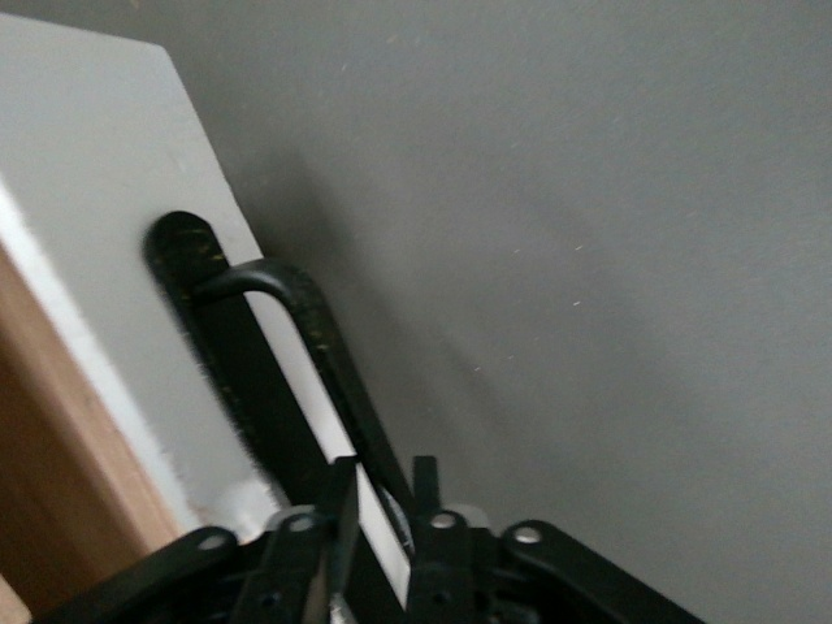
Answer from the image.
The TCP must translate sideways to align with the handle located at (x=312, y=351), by 22 mm left.
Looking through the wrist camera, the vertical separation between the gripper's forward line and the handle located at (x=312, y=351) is 53 mm up.
